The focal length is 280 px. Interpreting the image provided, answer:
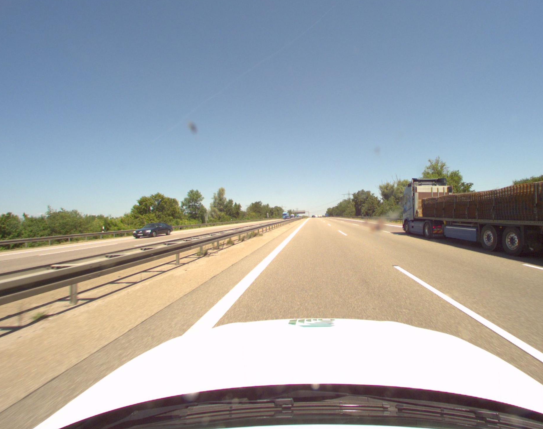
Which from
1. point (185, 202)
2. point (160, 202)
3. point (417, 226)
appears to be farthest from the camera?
point (185, 202)

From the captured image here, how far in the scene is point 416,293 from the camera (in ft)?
16.5

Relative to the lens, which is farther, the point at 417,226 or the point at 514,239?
the point at 417,226

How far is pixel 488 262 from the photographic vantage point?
775 cm

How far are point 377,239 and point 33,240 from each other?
1047 inches

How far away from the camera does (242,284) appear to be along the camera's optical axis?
6.35 m

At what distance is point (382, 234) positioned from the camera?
64.7 ft

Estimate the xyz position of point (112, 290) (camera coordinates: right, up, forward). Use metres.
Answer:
(-3.27, -1.58, 6.48)

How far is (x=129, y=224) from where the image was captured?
45.9m

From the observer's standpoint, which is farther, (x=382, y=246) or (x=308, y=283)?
(x=382, y=246)

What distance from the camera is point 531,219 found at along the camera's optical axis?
26.7ft

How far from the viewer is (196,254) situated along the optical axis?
12.0m

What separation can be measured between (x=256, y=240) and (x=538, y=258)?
13.3 meters

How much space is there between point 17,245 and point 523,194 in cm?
3383

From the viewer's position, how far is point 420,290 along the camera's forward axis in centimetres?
524

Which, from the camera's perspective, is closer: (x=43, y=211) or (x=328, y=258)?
(x=328, y=258)

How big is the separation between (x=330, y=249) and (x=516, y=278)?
6784 mm

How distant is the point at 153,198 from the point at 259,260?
162 feet

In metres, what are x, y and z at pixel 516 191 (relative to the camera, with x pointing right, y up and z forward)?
(8.30, 0.76, 8.63)

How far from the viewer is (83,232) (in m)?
33.8

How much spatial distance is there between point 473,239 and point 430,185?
21.9 feet

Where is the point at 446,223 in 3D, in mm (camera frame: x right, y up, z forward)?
(9006, -464, 13562)

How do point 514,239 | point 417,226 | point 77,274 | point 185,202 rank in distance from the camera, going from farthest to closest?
1. point 185,202
2. point 417,226
3. point 514,239
4. point 77,274
